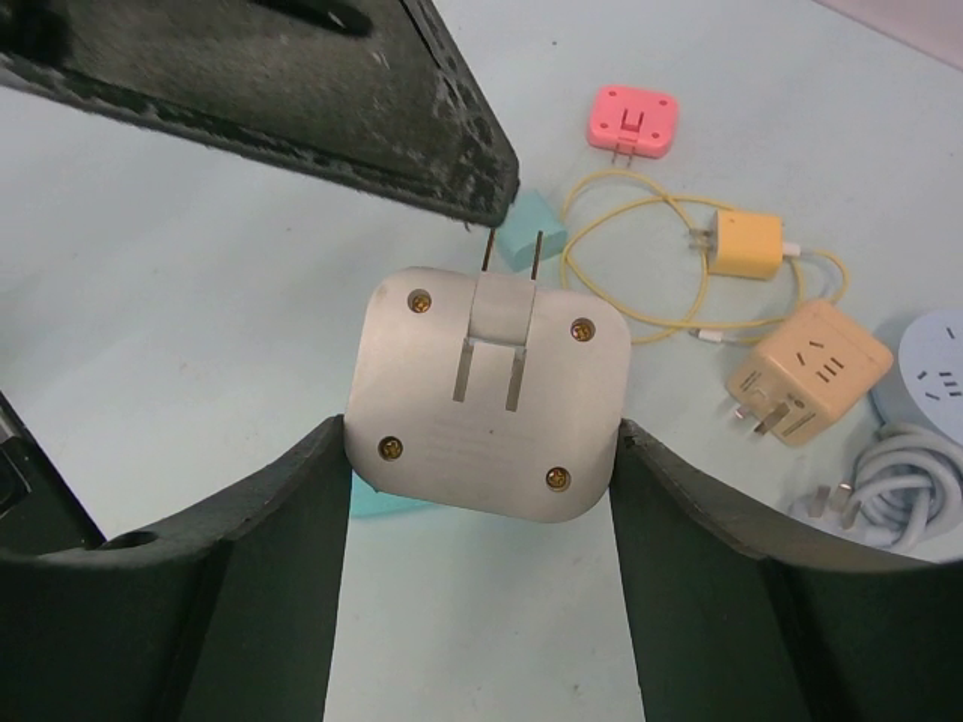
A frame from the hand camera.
Q1. Suppose scene points in front of the lens get negative z values. Which object's z is the minimum of the two, the white two-prong plug or the pink adapter @ <632, 118>?
A1. the pink adapter

Q2. If the arm drove the camera straight at either of the white two-prong plug or the pink adapter @ <632, 118> at the same speed, which would leave less time to stop before impact?
A2. the white two-prong plug

Q3. If the pink adapter @ <632, 118> were pushed sideways until it fit snugly against the orange cube adapter @ <813, 369>, which way would it travel in the photo, left or right?
A3. right

Q4. Of the two upright gridlines in a rule-of-thirds overlay, which one, right or left, is closer to the pink adapter @ <632, 118>?
A4. right

Q5. In a photo editor, should I drag the white two-prong plug right or left to bring it horizontally closer to the orange cube adapter @ <813, 369>?
A5. right

Q6. With a gradient filter shading the lower part of the frame, which of the orange cube adapter @ <813, 369> or the pink adapter @ <632, 118> receives heavier shading?
A6. the orange cube adapter

